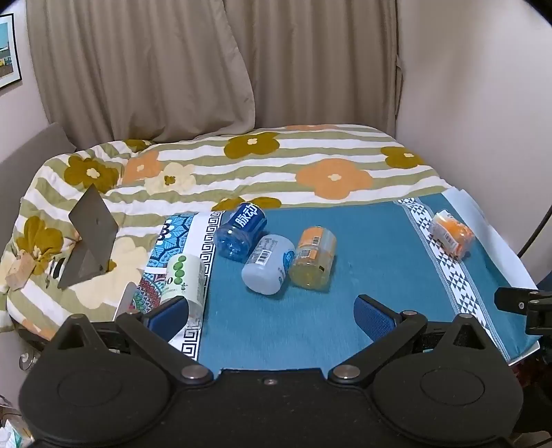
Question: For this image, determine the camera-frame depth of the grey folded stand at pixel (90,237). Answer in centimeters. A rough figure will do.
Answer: ~64 centimeters

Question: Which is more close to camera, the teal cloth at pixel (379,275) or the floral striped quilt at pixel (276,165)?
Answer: the teal cloth

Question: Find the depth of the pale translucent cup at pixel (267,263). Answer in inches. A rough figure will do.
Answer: ~14 inches

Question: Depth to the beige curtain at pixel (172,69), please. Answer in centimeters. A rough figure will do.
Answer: ~112 centimeters

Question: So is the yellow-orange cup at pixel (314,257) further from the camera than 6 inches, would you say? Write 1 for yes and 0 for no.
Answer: 1

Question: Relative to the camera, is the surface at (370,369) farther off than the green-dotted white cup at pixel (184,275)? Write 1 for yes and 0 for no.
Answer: 0

